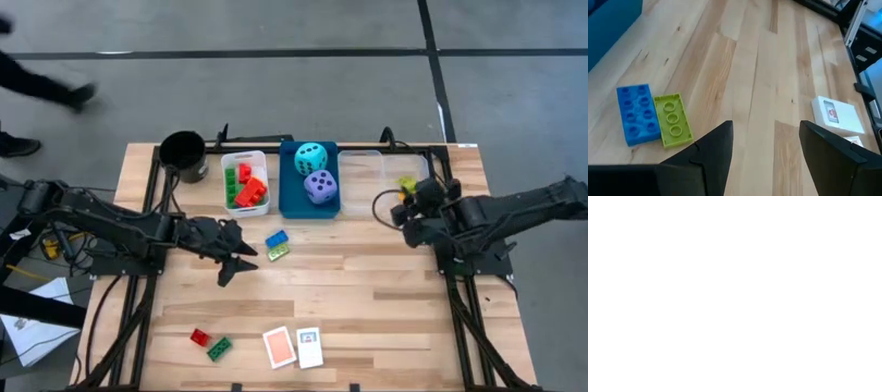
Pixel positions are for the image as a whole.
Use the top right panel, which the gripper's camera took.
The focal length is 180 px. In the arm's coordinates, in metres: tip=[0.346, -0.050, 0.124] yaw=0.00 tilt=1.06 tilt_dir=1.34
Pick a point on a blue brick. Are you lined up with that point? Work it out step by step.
Blue brick: pixel (635, 113)
Spot straight below the gripper: (718, 180)
Offset right in the picture ~ -0.101 m
Offset up in the picture ~ 0.050 m
Picture right, in the arm's axes = (cos(yaw), sin(yaw)) = (cos(0.00), sin(0.00)) = (1.000, 0.000)
Picture up, in the arm's axes = (-sin(yaw), cos(yaw)) = (0.000, 1.000)
Move = offset right * picture right + offset up * picture up = -0.101 * (1.000, 0.000) + 0.050 * (0.000, 1.000) = (-0.101, 0.050) m
Goal = tip + move = (0.346, -0.050) + (-0.101, 0.050) = (0.245, 0.000) m
Distance to move = sqrt((-0.101)**2 + 0.050**2) = 0.113 m
Lined up (within 0.02 m)? 0.113 >= 0.02, so no
